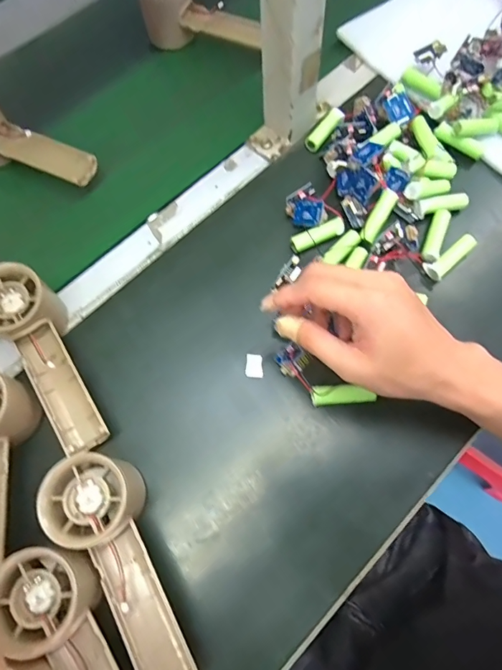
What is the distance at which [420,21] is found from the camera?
1.958 ft

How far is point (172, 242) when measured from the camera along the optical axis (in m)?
0.399

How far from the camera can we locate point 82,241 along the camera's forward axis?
44.7cm

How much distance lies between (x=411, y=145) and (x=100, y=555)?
450 mm

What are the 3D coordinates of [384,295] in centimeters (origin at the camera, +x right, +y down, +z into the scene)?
(8.2, -2.4, 25.7)

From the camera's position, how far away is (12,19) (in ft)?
1.726

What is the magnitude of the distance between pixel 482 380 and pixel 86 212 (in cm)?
40.3

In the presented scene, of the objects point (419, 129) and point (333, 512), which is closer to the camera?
point (333, 512)

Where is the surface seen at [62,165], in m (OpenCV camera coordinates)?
(-0.182, -0.163, 0.402)

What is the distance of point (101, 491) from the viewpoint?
0.283m

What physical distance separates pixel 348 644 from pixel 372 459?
0.192 m

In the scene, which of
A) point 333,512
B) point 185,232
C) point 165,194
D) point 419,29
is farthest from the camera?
point 419,29

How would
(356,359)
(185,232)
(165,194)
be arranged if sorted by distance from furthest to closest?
(165,194)
(185,232)
(356,359)

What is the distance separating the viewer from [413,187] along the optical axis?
1.251 feet

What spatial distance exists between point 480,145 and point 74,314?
421mm

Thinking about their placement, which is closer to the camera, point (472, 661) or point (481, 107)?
point (472, 661)

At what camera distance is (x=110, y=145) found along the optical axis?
1.537 feet

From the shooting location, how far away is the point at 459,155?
0.421 metres

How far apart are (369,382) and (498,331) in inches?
8.47

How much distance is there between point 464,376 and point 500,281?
173 millimetres

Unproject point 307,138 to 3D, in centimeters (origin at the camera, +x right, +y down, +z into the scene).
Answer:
(5.8, -20.0, 42.7)

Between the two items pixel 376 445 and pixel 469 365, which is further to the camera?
pixel 376 445

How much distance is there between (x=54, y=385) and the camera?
0.331 metres
